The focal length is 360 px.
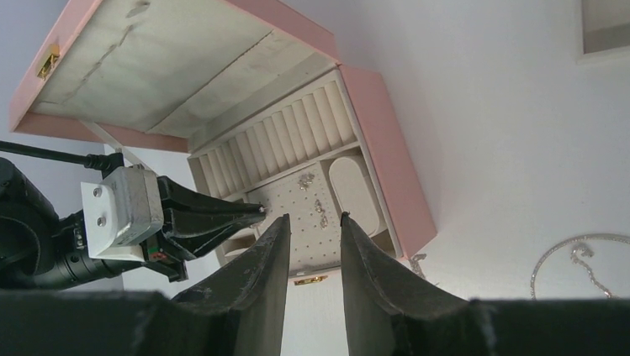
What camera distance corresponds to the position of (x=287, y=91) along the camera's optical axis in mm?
336

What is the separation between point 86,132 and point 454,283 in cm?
38.5

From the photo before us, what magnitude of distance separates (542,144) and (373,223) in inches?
6.02

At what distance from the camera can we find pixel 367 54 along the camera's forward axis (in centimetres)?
37.3

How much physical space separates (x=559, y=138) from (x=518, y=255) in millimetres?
105

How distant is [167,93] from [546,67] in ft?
1.05

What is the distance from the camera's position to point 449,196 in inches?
13.44

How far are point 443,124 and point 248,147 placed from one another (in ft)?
0.66

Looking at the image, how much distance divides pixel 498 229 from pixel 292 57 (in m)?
0.24

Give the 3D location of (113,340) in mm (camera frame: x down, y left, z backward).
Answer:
(14, 17, -30)

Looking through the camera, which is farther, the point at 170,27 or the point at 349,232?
the point at 170,27

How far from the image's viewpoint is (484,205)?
12.77 inches

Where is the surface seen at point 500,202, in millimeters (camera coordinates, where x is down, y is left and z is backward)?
(22, -163, -317)

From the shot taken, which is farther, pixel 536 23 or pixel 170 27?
pixel 536 23

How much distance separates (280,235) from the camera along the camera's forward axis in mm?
119

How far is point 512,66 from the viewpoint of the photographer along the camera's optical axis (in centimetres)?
29.9

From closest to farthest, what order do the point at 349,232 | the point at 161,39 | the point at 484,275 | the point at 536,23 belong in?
the point at 349,232 → the point at 161,39 → the point at 536,23 → the point at 484,275

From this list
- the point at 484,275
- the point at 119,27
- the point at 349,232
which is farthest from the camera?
the point at 484,275

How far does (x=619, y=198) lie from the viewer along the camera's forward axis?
26.8 cm

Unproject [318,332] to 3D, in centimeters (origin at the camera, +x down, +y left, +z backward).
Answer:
(19.6, -0.4, -45.6)

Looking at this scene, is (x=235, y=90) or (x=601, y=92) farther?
(x=235, y=90)

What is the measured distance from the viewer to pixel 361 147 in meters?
0.30

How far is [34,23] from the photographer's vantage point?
0.66m
